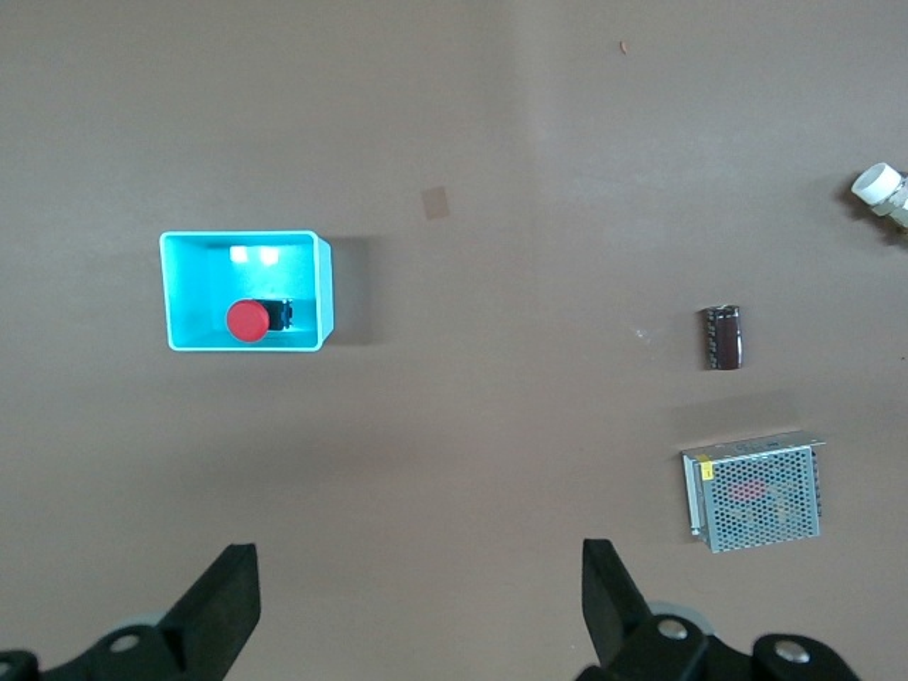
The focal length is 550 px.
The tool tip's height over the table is 40.8cm.
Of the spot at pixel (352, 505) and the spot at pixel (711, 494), the spot at pixel (711, 494) is higher.
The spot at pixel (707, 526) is 3.7cm above the table.
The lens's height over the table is 56.1cm.
